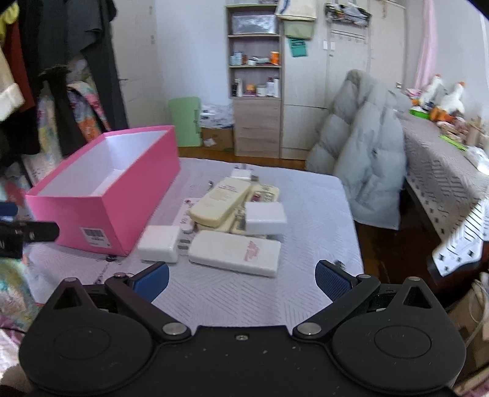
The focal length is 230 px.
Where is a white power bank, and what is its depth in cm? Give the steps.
Location: (235, 252)
Opposite edges: (188, 246), (278, 260)
Apparent size = √((278 − 188)² + (260 − 246)²) = 91 px
Real size ≈ 12.2 cm
Distance from the camera = focal length × real size ÷ apparent size = 230 × 12.2 ÷ 91 = 30.8 cm
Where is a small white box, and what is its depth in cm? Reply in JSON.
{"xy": [266, 217], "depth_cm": 31.4}
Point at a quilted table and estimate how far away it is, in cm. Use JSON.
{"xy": [318, 214], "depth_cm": 38.8}
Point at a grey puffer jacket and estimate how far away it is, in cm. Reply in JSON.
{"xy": [361, 159], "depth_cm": 77.4}
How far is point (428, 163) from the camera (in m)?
0.58
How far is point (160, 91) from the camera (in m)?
2.23
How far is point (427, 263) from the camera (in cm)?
46.0
